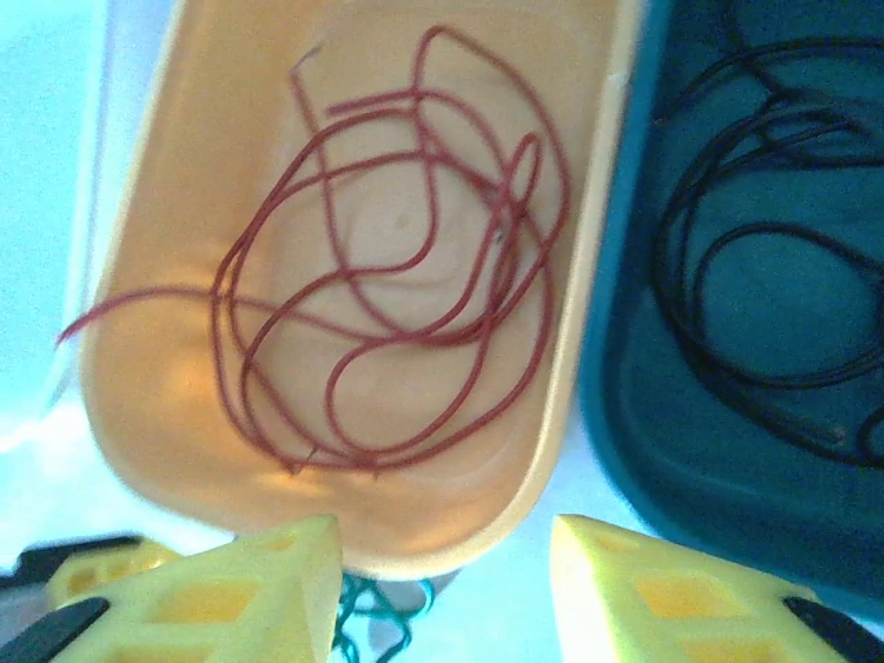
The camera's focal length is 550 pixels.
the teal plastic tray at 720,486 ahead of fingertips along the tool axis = 0.080 m.
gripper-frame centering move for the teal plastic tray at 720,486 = Right: 0.098 m; down: 0.059 m.
